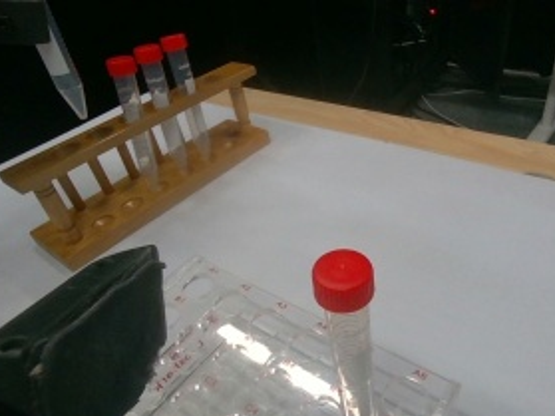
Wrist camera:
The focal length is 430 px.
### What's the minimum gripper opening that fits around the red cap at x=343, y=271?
Best guess: 0.020 m.

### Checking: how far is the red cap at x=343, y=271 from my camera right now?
About 0.144 m.

